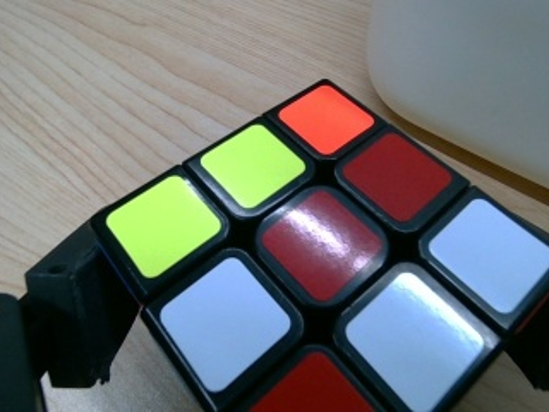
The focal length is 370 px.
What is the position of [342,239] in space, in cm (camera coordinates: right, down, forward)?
(1.3, 0.6, 7.0)

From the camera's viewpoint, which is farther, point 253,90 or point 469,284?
point 253,90

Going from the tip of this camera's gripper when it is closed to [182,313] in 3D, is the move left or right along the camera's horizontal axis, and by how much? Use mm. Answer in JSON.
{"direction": "left", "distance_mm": 23}

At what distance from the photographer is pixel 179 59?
17.4cm

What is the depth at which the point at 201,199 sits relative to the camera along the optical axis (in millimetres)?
74

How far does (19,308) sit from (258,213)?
0.044 metres

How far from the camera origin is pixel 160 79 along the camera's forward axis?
16.7 cm

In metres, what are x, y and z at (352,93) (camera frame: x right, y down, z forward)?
(0.033, -0.047, 0.157)

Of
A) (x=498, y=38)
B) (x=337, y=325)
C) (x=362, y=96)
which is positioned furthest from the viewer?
(x=362, y=96)

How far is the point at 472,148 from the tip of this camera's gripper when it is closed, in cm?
6.3

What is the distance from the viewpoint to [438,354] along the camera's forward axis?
60mm

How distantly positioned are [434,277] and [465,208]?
0.016 metres

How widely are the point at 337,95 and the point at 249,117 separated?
7.1cm

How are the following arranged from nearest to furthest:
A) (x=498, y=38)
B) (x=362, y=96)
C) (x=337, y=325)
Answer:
1. (x=337, y=325)
2. (x=498, y=38)
3. (x=362, y=96)

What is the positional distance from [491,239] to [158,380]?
9.0 centimetres

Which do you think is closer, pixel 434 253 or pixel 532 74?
pixel 434 253

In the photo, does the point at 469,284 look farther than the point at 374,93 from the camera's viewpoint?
No

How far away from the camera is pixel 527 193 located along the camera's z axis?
12.8 cm

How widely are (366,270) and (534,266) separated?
0.100 ft

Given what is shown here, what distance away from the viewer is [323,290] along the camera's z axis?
65 millimetres

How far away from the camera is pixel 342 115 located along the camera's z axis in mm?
84

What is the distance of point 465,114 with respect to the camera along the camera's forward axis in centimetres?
11.2

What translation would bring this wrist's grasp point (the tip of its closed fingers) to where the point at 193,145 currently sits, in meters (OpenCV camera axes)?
(-0.040, -0.030, 0.034)

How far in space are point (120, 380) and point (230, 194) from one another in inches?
2.68

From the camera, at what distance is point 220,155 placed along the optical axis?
3.12 inches

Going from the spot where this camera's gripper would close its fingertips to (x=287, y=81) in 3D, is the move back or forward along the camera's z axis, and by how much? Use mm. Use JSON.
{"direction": "forward", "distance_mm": 50}

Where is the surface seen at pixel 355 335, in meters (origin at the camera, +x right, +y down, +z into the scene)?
(0.013, 0.021, 0.062)
